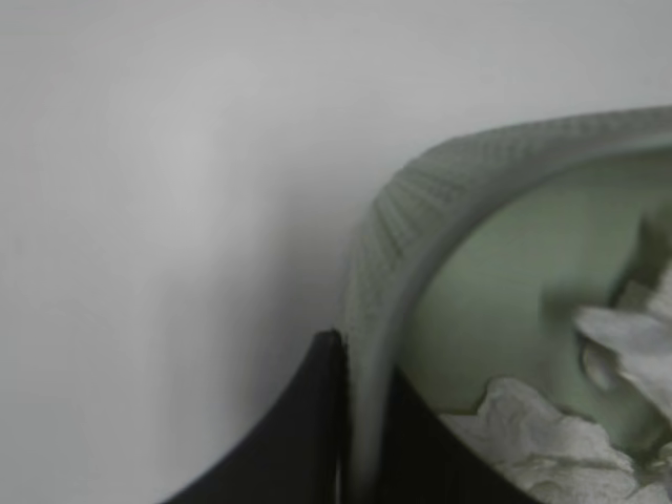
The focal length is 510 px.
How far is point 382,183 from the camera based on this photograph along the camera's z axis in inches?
9.48

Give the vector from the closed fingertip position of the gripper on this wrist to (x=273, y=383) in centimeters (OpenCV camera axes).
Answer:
(-3.3, 3.7, 12.4)

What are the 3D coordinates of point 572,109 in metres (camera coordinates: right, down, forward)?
(0.111, -0.061, 0.246)

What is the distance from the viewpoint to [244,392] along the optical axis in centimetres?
24.3

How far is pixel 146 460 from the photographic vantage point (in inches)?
9.47

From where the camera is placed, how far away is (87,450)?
0.238m

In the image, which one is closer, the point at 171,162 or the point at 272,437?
the point at 272,437

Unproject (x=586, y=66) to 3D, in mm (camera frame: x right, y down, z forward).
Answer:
(116, -81, 245)

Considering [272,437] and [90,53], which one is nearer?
[272,437]

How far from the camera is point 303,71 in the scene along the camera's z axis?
233mm

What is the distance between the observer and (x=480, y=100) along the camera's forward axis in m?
0.241

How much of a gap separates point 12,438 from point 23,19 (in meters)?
0.184

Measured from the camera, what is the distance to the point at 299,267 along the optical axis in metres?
0.240

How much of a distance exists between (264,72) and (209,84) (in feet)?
0.081

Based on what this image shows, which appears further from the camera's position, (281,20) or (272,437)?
(281,20)

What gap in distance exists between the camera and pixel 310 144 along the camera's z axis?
0.236 m

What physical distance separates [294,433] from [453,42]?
0.208 metres

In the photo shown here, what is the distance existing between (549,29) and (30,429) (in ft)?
0.984

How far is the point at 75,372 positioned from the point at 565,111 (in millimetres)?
256

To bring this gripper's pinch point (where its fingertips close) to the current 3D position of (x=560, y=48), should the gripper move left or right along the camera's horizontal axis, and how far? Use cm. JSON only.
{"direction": "right", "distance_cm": 10.1}

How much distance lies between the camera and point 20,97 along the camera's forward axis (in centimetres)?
22.3

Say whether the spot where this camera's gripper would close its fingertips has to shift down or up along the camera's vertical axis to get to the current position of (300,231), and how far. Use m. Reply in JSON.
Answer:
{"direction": "up", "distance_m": 0.035}

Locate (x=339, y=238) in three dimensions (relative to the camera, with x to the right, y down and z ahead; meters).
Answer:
(0.000, 0.001, 0.241)

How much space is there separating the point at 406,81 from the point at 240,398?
0.546 feet

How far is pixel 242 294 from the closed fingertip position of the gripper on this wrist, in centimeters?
12.8
